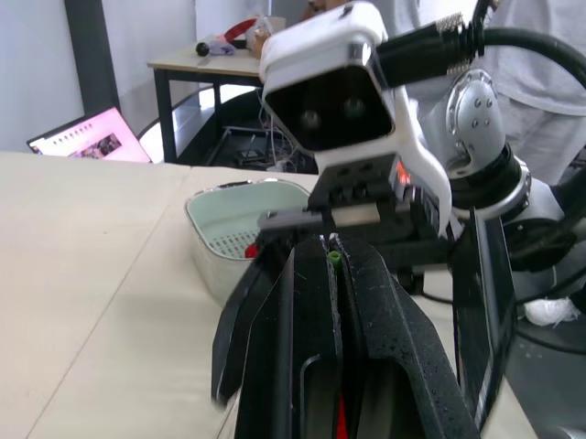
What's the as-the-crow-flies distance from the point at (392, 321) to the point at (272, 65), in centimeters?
9.9 cm
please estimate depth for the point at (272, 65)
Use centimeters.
12.6 cm
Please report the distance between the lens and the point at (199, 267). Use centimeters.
41.2 cm
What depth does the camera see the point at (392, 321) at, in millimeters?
62 mm
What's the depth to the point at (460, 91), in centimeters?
20.9 cm
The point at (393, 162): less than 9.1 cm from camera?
no
